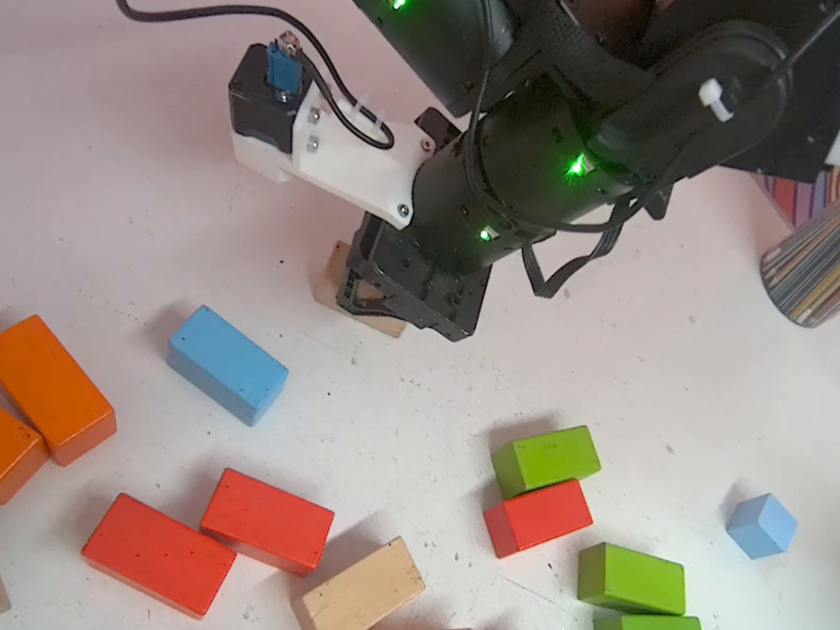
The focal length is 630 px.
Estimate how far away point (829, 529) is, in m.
0.509
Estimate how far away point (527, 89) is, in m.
0.245
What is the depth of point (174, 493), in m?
0.324
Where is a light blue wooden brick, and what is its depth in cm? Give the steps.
Location: (235, 372)
Endpoints: (180, 329), (273, 401)
Size in pixels = sqrt((273 - 180)^2 + (401 - 329)^2) = 118 px
True size ≈ 6.0 cm
Distance = focal length * true size / size in pixels = 630 * 6.0 / 118 = 32.0 cm
